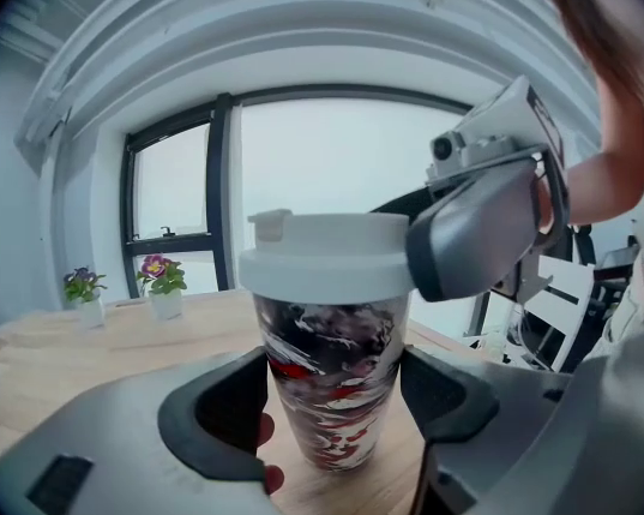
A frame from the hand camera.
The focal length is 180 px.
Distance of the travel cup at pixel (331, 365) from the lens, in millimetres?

58 millimetres.

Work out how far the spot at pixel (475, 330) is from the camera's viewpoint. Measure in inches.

38.9 inches.

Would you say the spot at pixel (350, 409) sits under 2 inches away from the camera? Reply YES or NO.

NO.

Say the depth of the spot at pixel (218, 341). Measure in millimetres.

281 millimetres.

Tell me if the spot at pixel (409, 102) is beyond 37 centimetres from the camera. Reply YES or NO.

YES.

